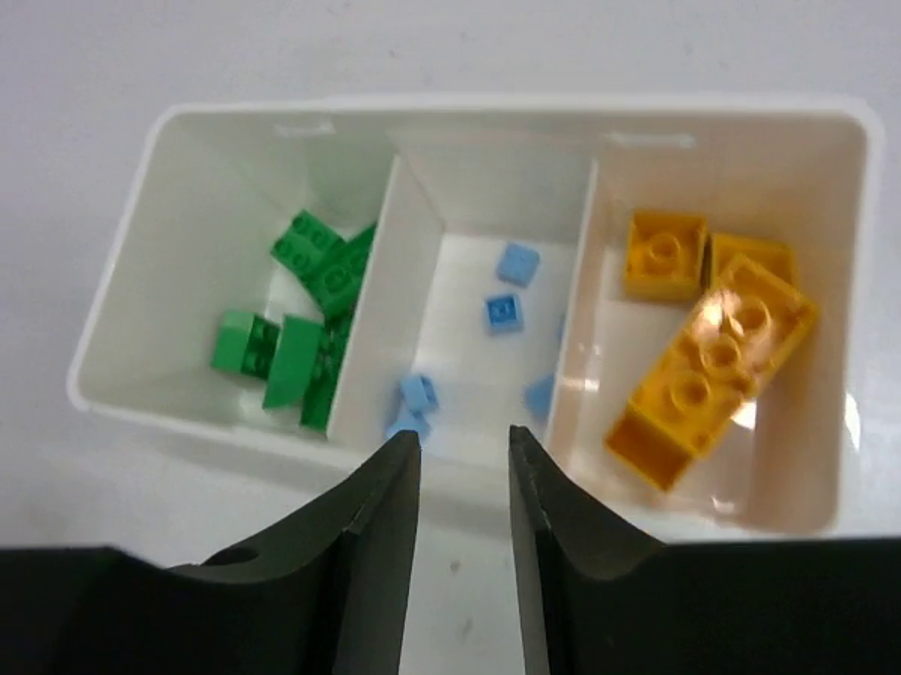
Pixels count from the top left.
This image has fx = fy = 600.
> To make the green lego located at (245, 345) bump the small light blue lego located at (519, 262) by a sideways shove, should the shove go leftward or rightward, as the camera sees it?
Rightward.
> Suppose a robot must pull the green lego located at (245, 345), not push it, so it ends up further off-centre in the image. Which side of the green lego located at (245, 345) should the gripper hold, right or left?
Left.
